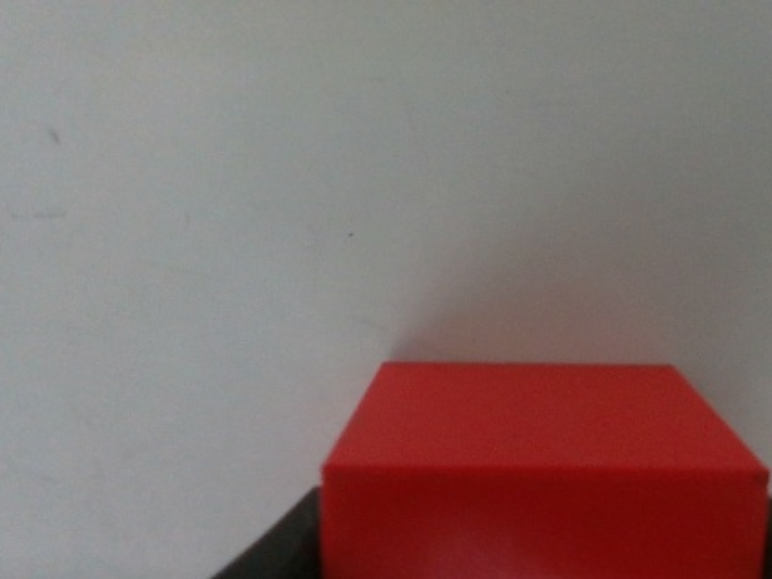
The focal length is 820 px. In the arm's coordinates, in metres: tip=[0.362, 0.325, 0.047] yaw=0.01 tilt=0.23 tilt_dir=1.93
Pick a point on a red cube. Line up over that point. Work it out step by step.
Red cube: at (546, 490)
Where the gripper would land: (533, 547)
Offset right in the picture: about 0.002 m
Offset up in the picture: about 0.016 m
Picture right, in the arm's axes = (cos(yaw), sin(yaw)) = (cos(0.01), sin(0.01)) = (1.000, 0.010)
Picture up, in the arm's axes = (-sin(yaw), cos(yaw)) = (-0.010, 1.000)
Move = offset right * picture right + offset up * picture up = 0.002 * (1.000, 0.010) + 0.016 * (-0.010, 1.000) = (0.002, 0.016) m
Goal = tip + move = (0.362, 0.325) + (0.002, 0.016) = (0.364, 0.341) m
Length of the move = sqrt(0.002^2 + 0.016^2) = 0.016 m
Lined up to begin with (within 0.02 m)? 0.016 < 0.02, so yes
